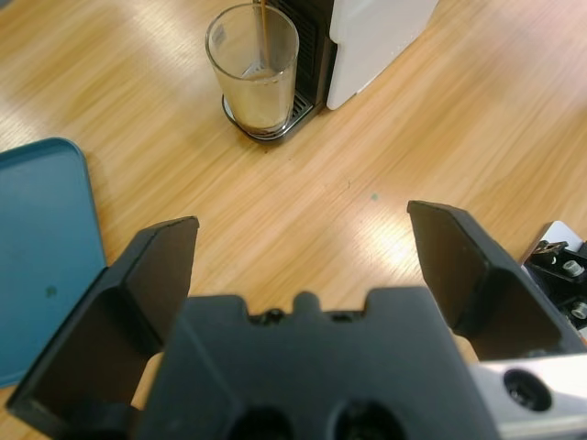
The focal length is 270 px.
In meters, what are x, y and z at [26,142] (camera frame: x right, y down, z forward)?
(-0.309, -0.107, 0.298)

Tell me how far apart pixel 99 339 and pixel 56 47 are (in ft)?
1.434

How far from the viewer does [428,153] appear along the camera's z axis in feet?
1.060

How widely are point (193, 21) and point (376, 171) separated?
295mm

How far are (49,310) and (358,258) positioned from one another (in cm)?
32.1

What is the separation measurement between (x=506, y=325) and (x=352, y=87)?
0.992ft

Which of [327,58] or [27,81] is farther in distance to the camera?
[27,81]

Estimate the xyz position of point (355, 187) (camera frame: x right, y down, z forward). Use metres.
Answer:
(0.064, -0.057, 0.311)

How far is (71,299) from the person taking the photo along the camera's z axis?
27.3 cm

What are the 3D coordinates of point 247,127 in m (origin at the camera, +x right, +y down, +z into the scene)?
(-0.054, -0.113, 0.281)

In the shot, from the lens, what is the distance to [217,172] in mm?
305

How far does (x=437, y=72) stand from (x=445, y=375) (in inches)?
16.01

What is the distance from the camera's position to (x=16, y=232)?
11.04 inches

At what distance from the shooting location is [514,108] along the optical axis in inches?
13.36

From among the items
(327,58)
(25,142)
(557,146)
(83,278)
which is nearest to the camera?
(327,58)

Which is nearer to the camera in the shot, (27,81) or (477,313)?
(477,313)

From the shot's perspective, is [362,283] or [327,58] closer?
[327,58]

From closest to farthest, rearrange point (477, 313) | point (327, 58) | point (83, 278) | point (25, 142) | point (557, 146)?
point (477, 313) < point (327, 58) < point (83, 278) < point (25, 142) < point (557, 146)

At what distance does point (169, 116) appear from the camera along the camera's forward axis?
31.3cm

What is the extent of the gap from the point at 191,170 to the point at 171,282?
23.8 cm

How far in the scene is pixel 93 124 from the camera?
30.7 centimetres

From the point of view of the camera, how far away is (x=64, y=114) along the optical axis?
30.6 cm

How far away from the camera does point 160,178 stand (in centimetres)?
30.0
